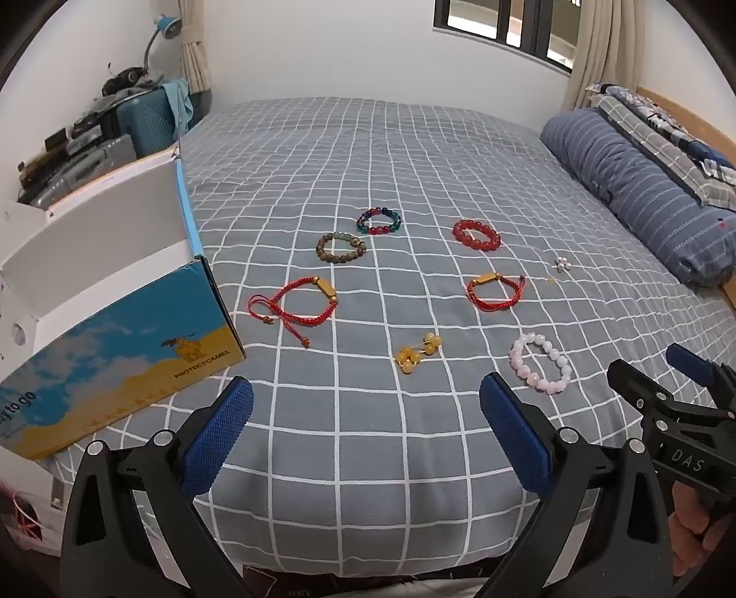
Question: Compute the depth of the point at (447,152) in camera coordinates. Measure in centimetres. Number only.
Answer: 70.1

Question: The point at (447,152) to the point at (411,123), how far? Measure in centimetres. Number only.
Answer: 25.9

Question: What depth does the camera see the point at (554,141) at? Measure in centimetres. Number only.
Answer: 81.5

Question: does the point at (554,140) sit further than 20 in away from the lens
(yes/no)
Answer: yes

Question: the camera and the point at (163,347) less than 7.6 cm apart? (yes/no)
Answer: no

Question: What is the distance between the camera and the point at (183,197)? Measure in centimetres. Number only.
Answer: 19.1

